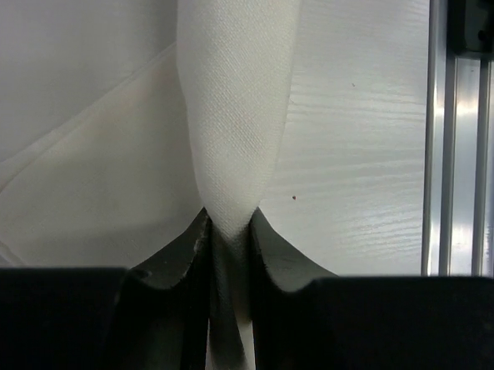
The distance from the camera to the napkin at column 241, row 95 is twelve centimetres.
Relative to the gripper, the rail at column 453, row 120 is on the right.
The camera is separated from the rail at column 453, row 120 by twenty-one centimetres.
